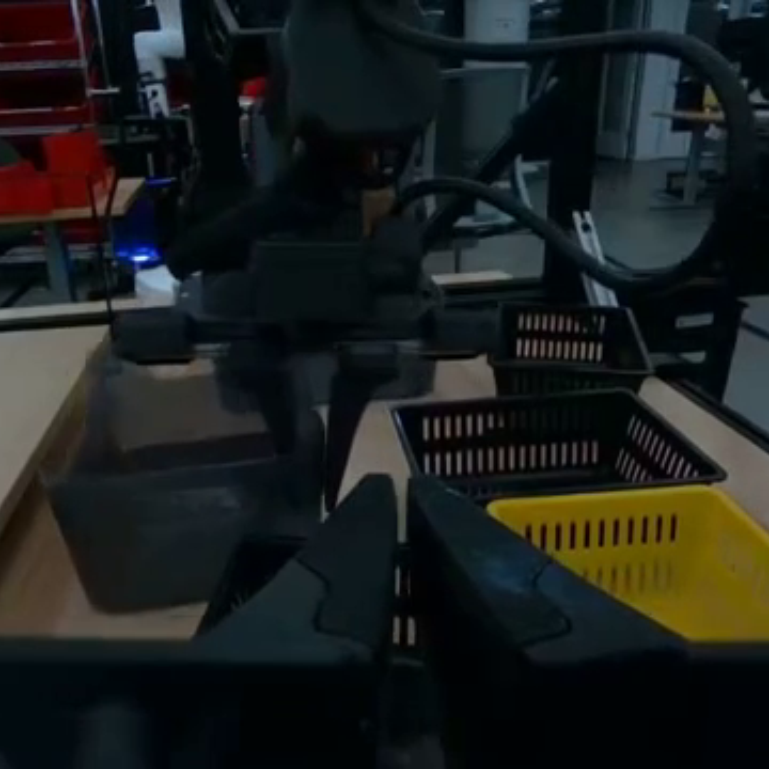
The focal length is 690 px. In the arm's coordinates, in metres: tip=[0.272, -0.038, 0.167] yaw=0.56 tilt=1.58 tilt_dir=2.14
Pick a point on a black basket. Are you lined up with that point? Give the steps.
Black basket: at (577, 441)
Spot straight below the gripper: below the image
Error right in the image ≈ 0.132 m
Error up in the image ≈ 0.316 m
Image right, in the arm's axes = (cos(yaw), sin(yaw)) = (cos(0.56), sin(0.56)) = (0.847, 0.531)
Image up, in the arm's axes = (-sin(yaw), cos(yaw)) = (-0.531, 0.847)
Move = error right × image right + error up × image up = 0.132 × (0.847, 0.531) + 0.316 × (-0.531, 0.847) = (-0.056, 0.338) m
New position = tip + move = (0.272, -0.038) + (-0.056, 0.338) = (0.216, 0.300) m
Length of the move = √((-0.056)² + 0.338²) = 0.343 m
Lined up (within 0.02 m)? 0.343 ≥ 0.02, so no
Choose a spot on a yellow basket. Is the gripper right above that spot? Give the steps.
Yellow basket: at (667, 545)
Spot straight below the gripper: below the image
Error right in the image ≈ 0.138 m
Error up in the image ≈ 0.194 m
Image right, in the arm's axes = (cos(yaw), sin(yaw)) = (cos(0.56), sin(0.56)) = (0.847, 0.531)
Image up, in the arm's axes = (-sin(yaw), cos(yaw)) = (-0.531, 0.847)
Move = error right × image right + error up × image up = 0.138 × (0.847, 0.531) + 0.194 × (-0.531, 0.847) = (0.014, 0.238) m
New position = tip + move = (0.272, -0.038) + (0.014, 0.238) = (0.286, 0.200) m
Length of the move = √(0.014² + 0.238²) = 0.238 m
Lined up (within 0.02 m)? 0.238 ≥ 0.02, so no
